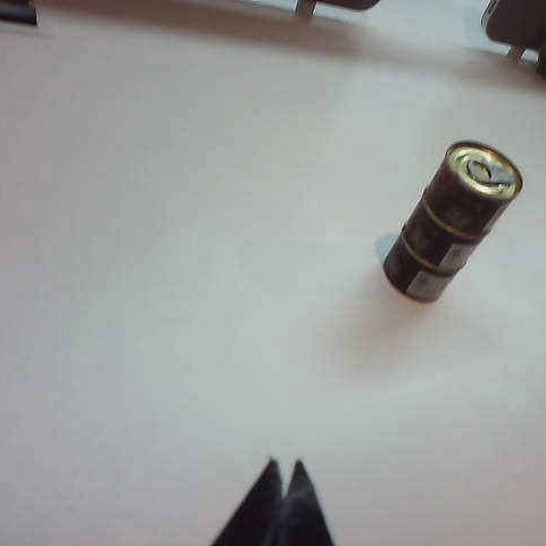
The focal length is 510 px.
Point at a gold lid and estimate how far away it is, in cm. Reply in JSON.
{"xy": [482, 170], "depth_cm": 33.5}
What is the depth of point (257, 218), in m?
0.390
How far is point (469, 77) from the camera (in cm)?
75.0
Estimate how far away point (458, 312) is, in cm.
39.9
